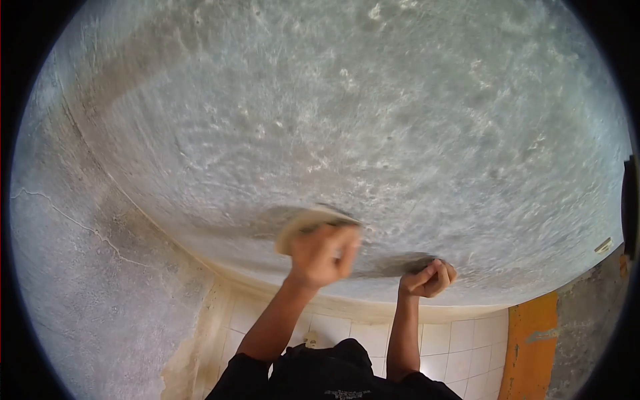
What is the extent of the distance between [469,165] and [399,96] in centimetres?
9.2

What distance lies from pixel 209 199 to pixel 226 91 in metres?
0.22

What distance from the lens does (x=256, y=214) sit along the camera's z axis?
307mm

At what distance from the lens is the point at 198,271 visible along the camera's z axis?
959 mm

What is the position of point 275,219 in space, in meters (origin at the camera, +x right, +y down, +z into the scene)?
(-0.075, 0.018, 0.304)

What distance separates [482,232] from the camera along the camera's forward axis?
22.3 centimetres

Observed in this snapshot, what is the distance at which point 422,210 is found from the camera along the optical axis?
21.4cm

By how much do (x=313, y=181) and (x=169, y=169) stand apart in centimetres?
24.4

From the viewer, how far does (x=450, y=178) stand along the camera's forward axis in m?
0.17

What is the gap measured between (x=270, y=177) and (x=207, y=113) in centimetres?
10.1

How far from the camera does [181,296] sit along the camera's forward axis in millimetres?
807

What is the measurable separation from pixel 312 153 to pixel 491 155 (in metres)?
0.16

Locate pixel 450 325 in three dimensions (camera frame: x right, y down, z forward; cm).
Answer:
(107.1, 100.4, 128.2)

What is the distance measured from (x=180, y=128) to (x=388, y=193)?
0.25 m

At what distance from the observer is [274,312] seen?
1.006ft

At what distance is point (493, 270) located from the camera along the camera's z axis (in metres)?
0.32

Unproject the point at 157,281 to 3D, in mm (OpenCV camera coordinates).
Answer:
(-723, 319, 624)

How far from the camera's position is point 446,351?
1.18 meters
